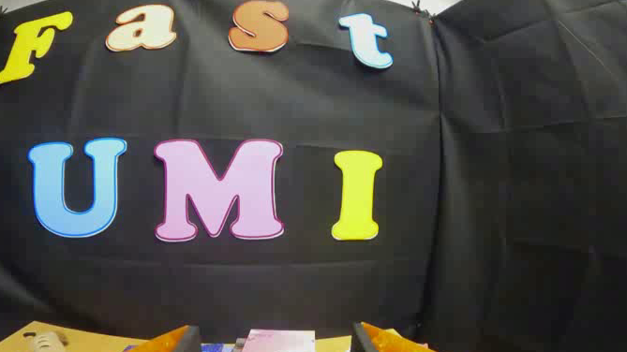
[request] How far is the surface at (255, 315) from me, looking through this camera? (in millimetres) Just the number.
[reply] 814
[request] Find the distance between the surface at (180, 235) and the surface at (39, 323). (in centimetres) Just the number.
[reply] 65.6
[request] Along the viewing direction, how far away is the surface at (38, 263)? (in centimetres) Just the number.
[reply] 64.7
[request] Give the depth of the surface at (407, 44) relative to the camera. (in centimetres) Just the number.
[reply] 106.2
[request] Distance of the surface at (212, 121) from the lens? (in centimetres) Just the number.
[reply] 83.8
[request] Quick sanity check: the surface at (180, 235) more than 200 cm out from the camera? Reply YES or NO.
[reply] NO
